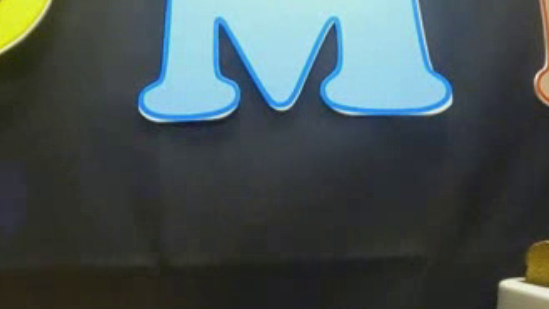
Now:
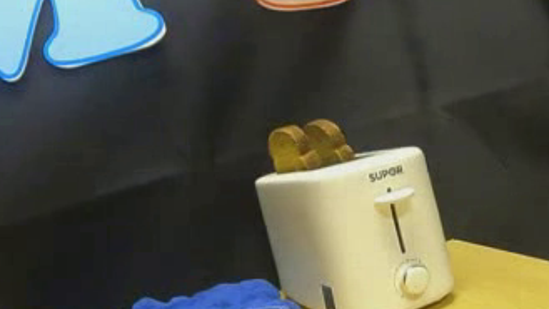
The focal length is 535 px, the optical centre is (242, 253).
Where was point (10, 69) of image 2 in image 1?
[280, 96]
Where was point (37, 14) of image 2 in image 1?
[320, 44]
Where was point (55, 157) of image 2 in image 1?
[306, 203]
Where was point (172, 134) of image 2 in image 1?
[430, 209]
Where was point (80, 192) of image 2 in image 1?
[322, 247]
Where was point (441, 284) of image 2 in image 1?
out of view
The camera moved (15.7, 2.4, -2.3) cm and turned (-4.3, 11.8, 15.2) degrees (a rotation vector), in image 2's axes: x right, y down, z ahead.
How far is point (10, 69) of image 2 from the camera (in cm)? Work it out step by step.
Same point in image 1: (280, 96)
Lens distortion: too large to triangulate
Depth by eye ≈ 60.7 cm
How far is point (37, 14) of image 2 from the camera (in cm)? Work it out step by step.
Same point in image 1: (320, 44)
Lens distortion: too large to triangulate
Depth by eye ≈ 60.5 cm
